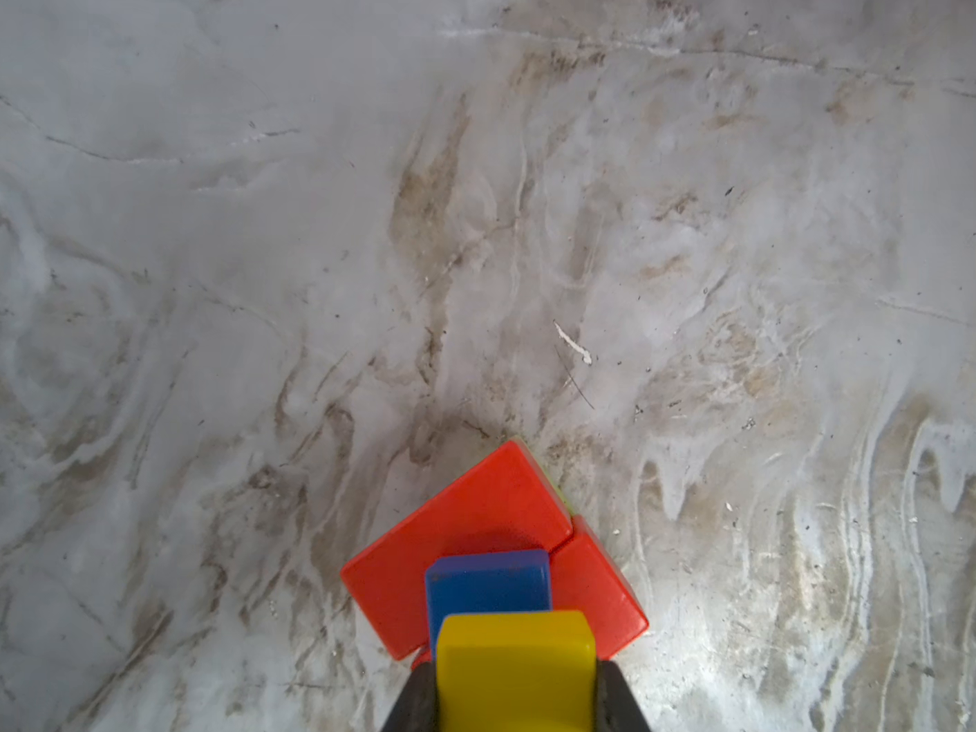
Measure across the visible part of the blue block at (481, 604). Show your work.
Real size ~ 3.0 cm
Edge pixels: (426, 609), (551, 599)
Size in the image = sqrt((551 - 426)**2 + (609 - 599)**2) = 125 px
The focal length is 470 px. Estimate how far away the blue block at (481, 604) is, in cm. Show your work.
Distance from the camera = focal length * real size / size in the image = 470 * 3.0 / 125 = 11.3 cm
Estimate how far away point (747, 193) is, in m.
0.165
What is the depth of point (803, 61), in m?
0.164
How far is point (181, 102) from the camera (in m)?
0.179
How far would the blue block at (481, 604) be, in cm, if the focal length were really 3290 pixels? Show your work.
Distance from the camera = focal length * real size / size in the image = 3290 * 3.0 / 125 = 79.0 cm
